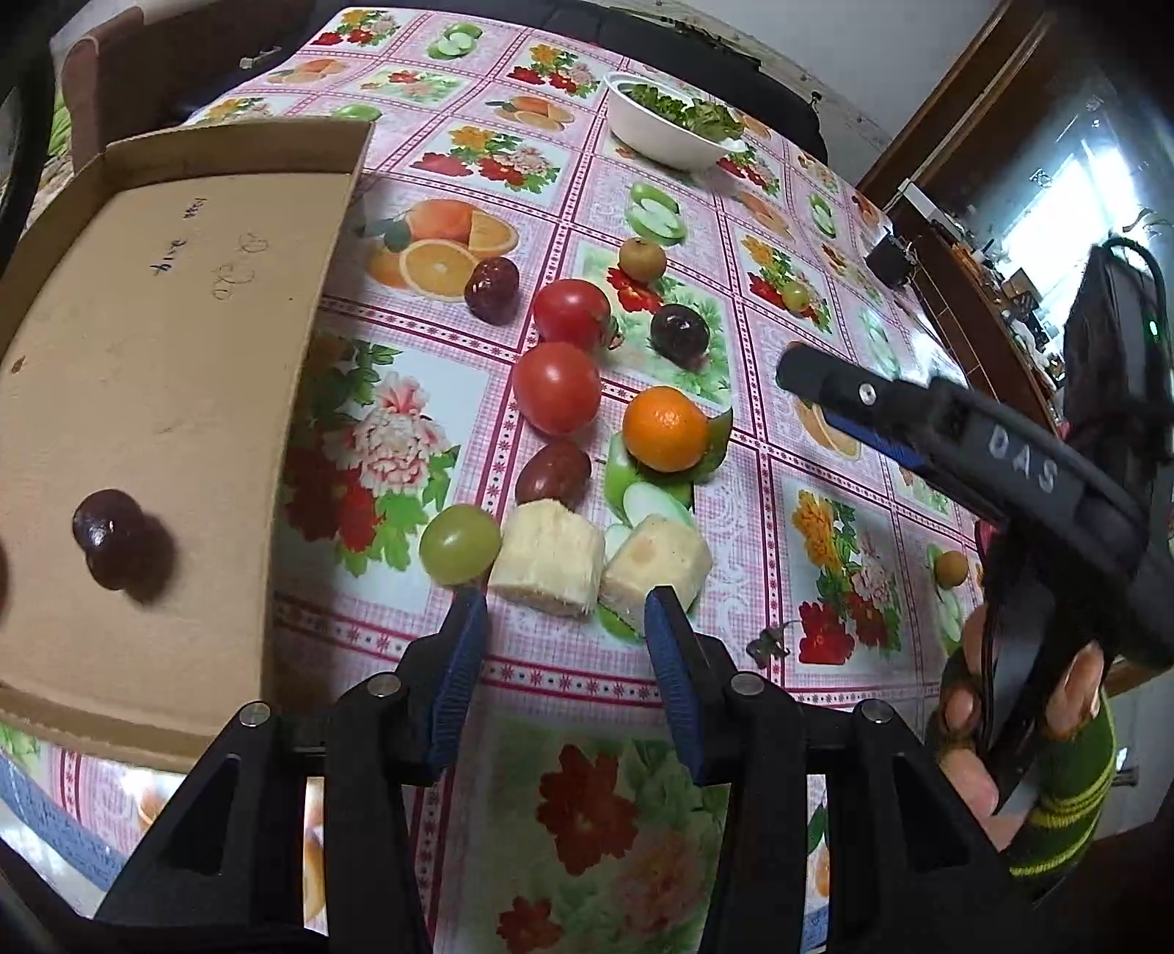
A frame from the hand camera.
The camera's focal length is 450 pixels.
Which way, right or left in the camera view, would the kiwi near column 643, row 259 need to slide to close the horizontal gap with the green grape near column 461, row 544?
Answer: left
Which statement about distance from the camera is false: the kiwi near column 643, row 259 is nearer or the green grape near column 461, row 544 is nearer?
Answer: the kiwi is nearer
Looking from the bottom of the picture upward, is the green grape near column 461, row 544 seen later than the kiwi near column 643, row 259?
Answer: no
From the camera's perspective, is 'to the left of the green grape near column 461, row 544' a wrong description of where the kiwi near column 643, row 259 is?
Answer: yes
